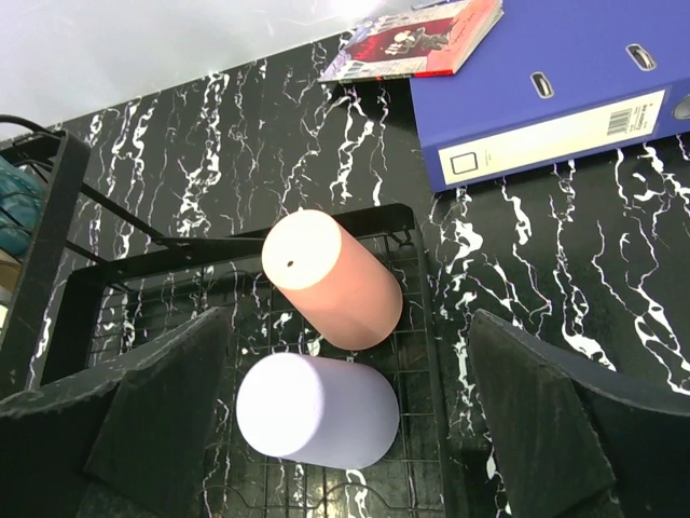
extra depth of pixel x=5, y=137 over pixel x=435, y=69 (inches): 14
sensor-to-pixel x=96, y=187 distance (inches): 25
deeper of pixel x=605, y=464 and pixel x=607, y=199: pixel x=607, y=199
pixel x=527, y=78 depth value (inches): 15
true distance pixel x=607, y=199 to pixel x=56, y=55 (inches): 30
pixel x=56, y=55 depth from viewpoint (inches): 25
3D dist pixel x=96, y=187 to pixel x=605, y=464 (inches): 29
